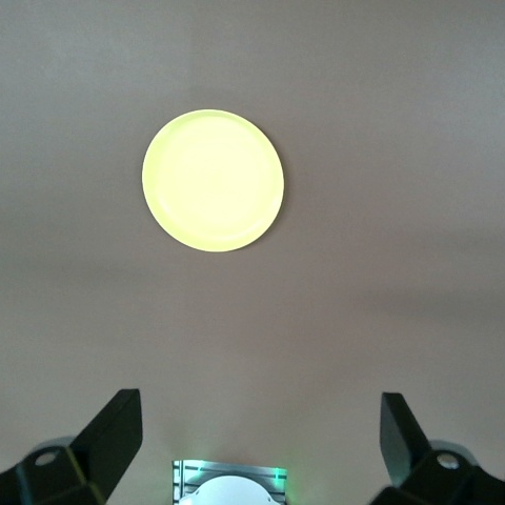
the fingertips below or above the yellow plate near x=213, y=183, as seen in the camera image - below
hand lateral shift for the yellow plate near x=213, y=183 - 3.6 inches left
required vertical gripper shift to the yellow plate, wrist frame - 4.3 inches up
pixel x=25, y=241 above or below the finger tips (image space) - above
